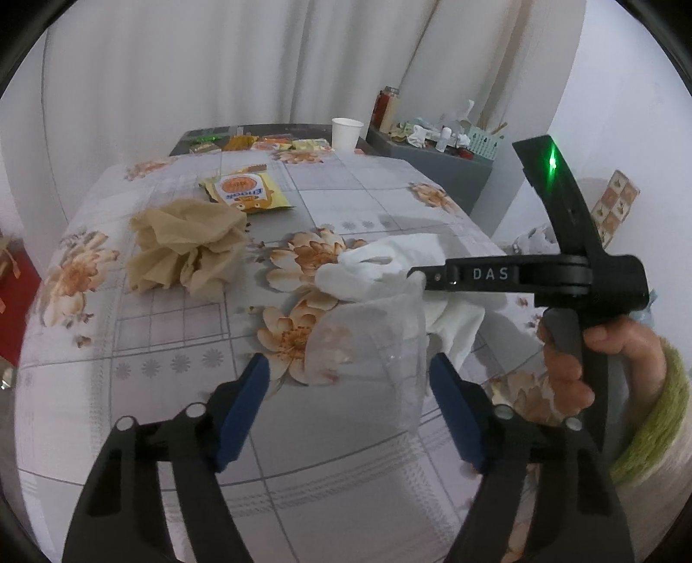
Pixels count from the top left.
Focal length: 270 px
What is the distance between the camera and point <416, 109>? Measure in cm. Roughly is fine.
Estimated at 96cm.
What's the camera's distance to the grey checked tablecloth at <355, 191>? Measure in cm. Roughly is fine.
35cm from the camera.
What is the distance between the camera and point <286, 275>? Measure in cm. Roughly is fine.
Somewhere near 22cm.
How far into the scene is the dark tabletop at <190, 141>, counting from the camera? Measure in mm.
The camera is 512mm from the dark tabletop at <190, 141>.
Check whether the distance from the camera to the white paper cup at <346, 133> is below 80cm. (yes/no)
yes
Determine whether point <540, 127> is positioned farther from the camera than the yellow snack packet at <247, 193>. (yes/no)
yes
